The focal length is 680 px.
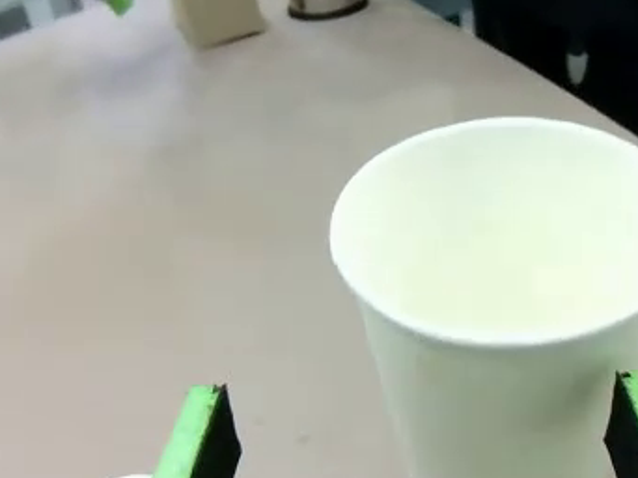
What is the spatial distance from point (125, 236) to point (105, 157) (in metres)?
0.137

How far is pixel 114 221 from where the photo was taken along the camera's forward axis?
49.9 centimetres

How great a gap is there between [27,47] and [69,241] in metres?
0.570

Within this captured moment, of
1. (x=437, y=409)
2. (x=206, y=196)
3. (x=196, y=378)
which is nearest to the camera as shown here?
(x=437, y=409)

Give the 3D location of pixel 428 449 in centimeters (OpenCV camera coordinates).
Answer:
(2.8, 5.5, 17.0)

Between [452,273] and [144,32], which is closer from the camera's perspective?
[452,273]

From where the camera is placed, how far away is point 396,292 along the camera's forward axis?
0.183 metres

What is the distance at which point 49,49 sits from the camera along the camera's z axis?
2.919ft

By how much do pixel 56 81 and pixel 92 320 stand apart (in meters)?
0.469

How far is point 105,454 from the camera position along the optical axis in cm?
32.6

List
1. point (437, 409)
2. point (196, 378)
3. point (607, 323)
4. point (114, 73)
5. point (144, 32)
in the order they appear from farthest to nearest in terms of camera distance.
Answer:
point (144, 32) > point (114, 73) > point (196, 378) > point (437, 409) > point (607, 323)

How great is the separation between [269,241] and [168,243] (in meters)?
0.075

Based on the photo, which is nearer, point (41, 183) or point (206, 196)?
point (206, 196)

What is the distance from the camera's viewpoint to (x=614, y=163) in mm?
171

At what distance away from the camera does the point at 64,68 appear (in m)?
0.807

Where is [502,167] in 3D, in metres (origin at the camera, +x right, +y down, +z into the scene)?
(0.053, -0.021, 0.191)

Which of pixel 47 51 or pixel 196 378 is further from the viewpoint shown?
pixel 47 51

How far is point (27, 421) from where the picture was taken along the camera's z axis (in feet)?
1.153

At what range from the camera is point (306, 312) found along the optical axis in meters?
0.384

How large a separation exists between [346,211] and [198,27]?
63.0cm

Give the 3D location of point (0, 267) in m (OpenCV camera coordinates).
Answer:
(-0.242, 0.023, 0.479)

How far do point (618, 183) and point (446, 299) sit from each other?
0.062m

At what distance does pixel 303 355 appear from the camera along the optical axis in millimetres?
356
